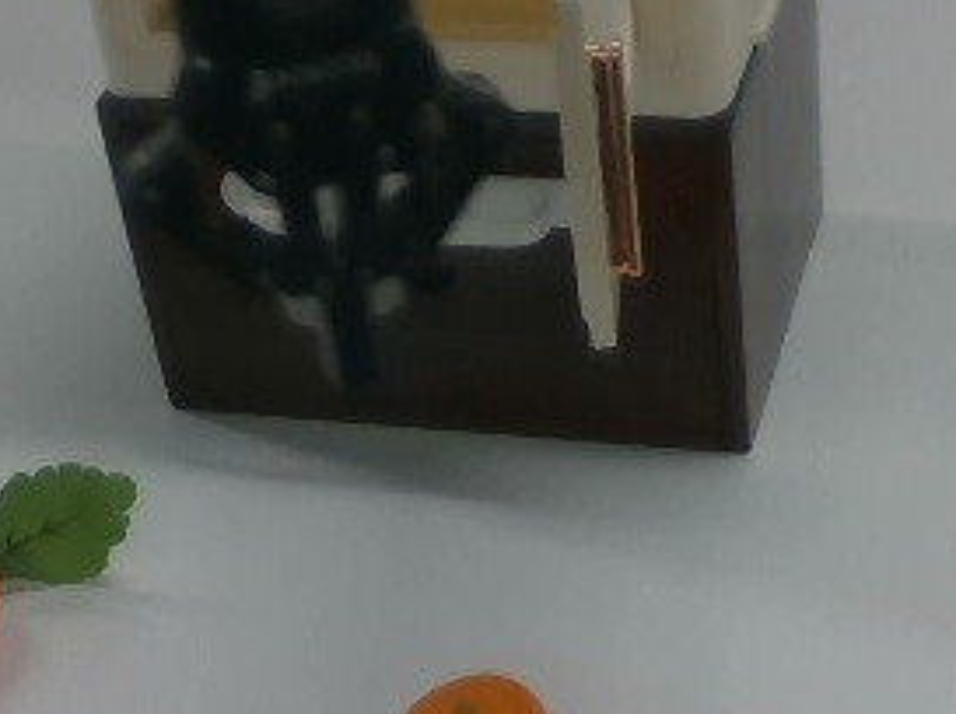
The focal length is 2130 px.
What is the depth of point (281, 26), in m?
0.614
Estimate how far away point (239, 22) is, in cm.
61.5
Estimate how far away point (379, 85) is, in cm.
65.6
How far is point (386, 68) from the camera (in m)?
0.655
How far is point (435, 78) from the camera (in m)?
0.662
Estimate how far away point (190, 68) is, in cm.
64.2
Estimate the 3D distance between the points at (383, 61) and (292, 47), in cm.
4.5
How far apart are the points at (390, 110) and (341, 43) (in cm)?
4.6
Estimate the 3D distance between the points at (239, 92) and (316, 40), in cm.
4.1
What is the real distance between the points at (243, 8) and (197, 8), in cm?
1.7
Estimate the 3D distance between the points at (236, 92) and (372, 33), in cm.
5.0
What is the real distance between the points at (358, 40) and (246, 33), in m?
0.033
